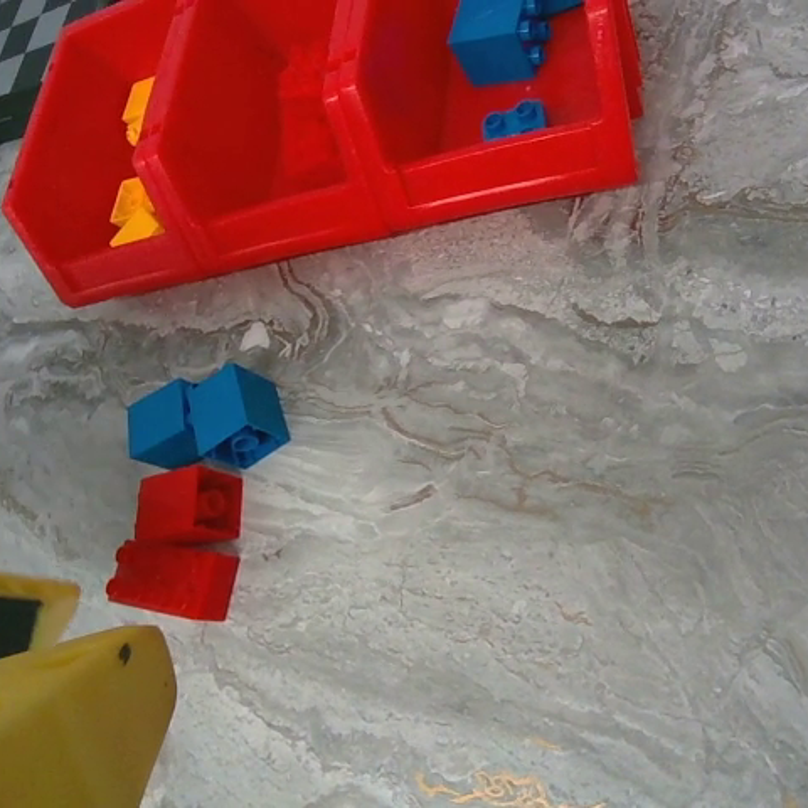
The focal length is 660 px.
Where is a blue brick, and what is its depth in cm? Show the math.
Location: (238, 419)
Edge pixels: (223, 369), (250, 464)
Apparent span = √((250 - 223)² + (464 - 369)²) = 99 px
Physical span ≈ 5.1 cm
Distance = focal length × physical span / apparent span = 660 × 5.1 / 99 = 34.0 cm
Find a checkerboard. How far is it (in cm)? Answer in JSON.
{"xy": [2, 41], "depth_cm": 55.8}
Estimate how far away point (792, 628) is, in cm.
22.2
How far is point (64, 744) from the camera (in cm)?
7.2
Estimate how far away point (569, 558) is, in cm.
26.1
